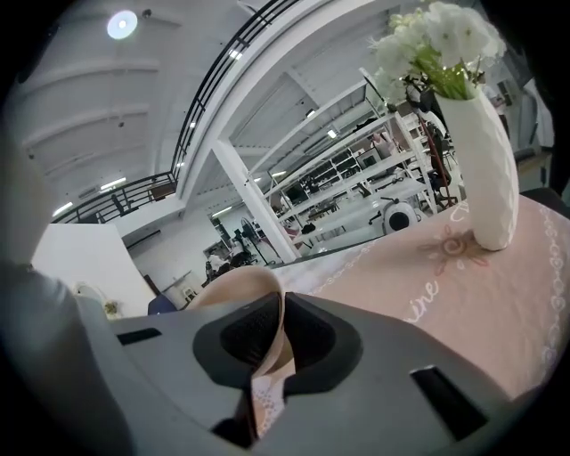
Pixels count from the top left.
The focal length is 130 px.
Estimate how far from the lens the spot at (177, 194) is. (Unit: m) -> 3.20
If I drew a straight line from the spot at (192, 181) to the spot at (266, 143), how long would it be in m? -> 2.21
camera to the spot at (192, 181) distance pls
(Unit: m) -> 2.66
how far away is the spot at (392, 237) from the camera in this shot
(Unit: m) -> 0.24
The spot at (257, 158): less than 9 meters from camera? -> Yes.
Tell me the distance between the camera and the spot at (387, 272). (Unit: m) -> 0.18
